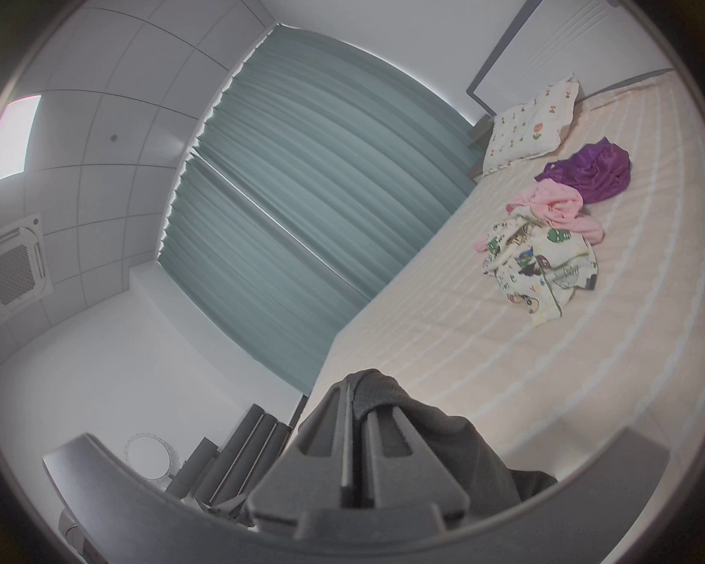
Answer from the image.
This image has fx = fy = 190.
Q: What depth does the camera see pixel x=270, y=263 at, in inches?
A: about 71.1 inches
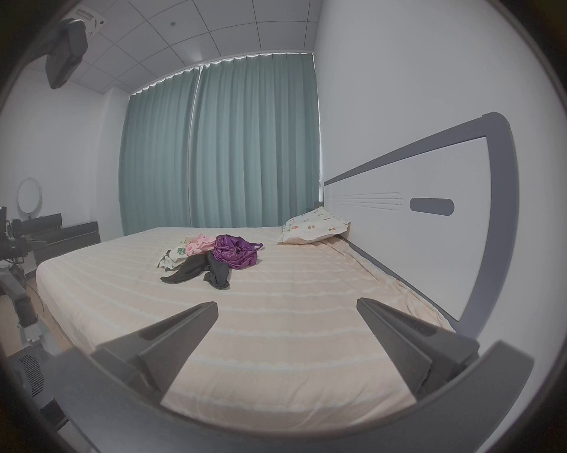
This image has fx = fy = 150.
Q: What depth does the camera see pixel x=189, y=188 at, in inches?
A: about 71.8 inches
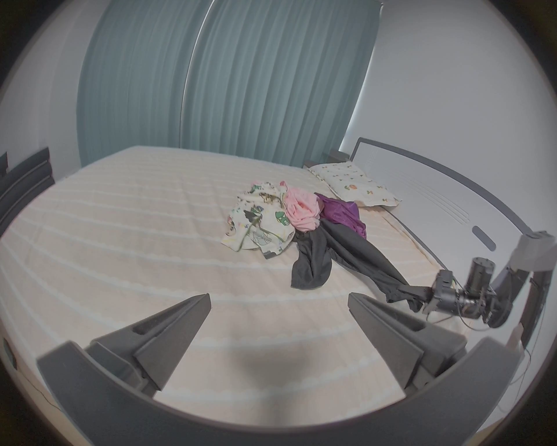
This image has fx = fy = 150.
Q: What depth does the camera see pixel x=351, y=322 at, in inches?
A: about 9.9 inches
